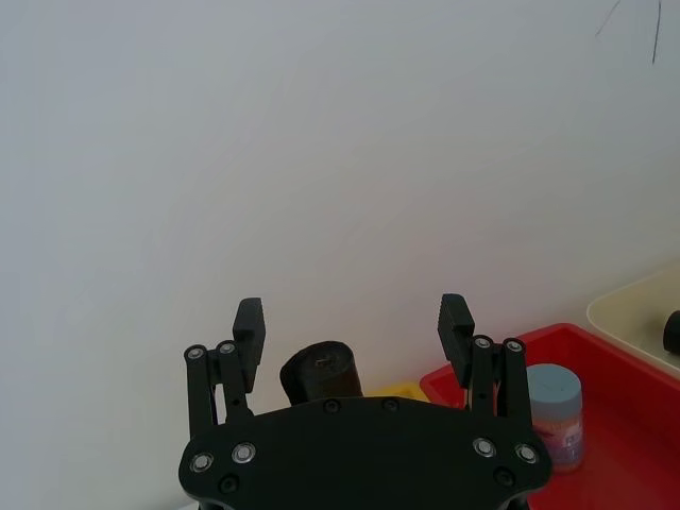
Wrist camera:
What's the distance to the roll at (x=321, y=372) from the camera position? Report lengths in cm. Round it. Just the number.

31

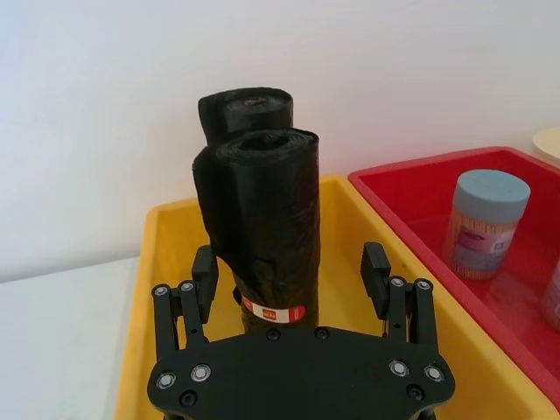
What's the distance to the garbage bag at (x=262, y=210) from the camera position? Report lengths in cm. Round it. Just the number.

15

